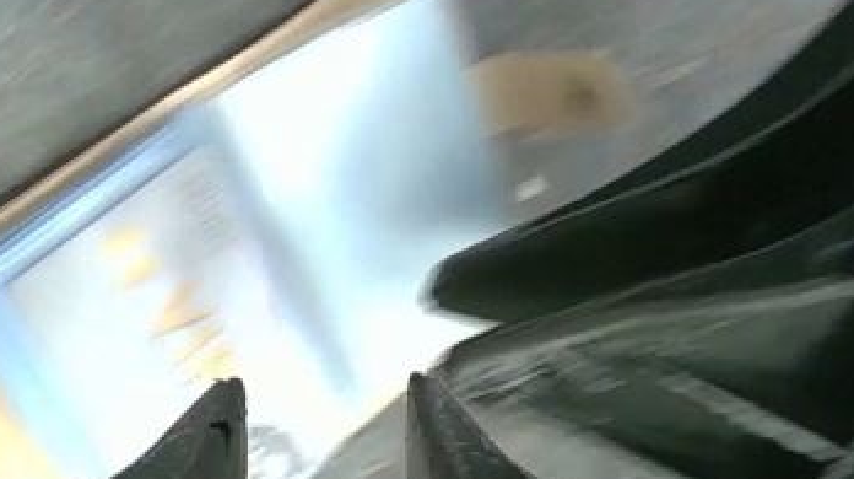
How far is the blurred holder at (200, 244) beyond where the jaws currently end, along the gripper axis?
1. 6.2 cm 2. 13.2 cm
1
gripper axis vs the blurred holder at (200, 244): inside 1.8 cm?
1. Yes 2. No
2
